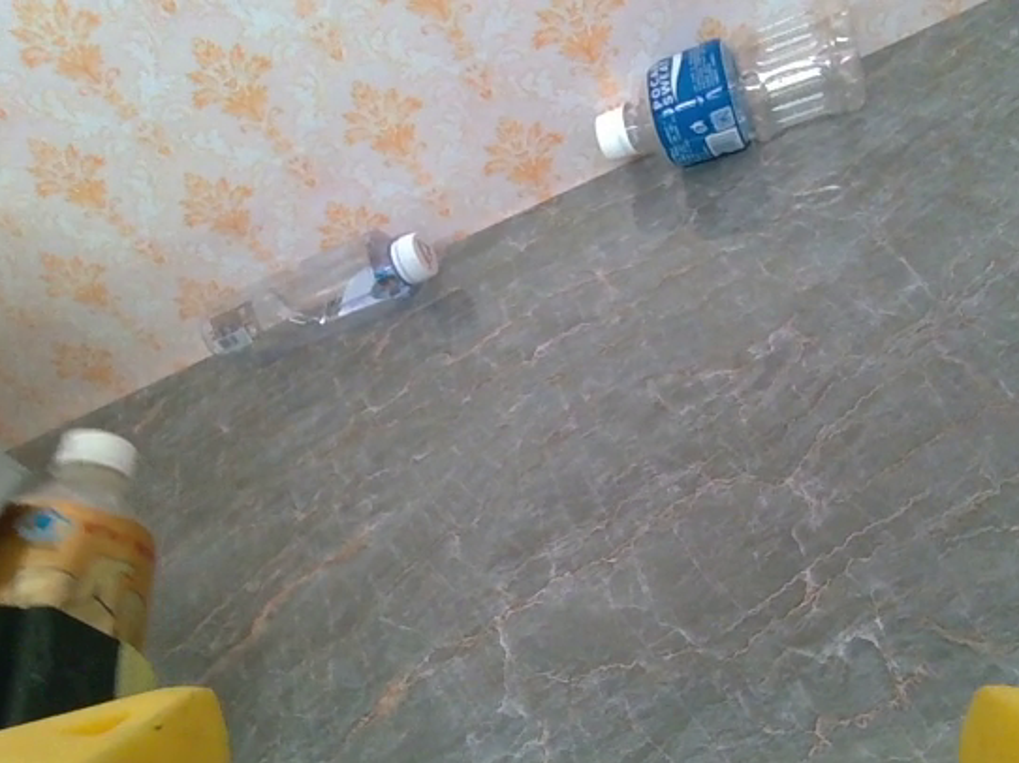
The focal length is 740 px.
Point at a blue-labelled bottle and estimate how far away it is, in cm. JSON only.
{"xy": [715, 98], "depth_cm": 42.5}
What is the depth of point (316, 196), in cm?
52.4
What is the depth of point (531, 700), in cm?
30.9
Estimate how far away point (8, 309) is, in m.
0.579
